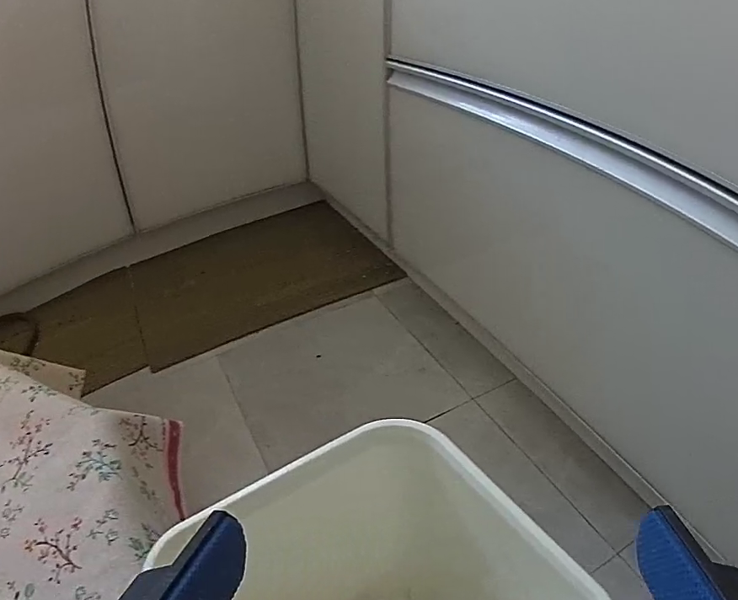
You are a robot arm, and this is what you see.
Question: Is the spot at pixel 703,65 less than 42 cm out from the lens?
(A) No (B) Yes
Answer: (B)

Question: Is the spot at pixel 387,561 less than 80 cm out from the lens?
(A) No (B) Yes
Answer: (B)

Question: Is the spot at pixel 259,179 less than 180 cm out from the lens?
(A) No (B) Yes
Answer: (B)

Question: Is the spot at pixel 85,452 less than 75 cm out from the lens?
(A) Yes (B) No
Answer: (A)

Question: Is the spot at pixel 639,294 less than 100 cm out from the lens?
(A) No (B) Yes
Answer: (B)

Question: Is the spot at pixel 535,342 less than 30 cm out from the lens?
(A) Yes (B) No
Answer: (B)

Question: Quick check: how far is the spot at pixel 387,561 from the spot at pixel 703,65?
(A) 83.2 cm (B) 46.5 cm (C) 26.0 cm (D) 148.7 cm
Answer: (B)

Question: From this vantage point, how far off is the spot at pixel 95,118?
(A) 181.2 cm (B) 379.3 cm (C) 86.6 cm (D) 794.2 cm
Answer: (C)

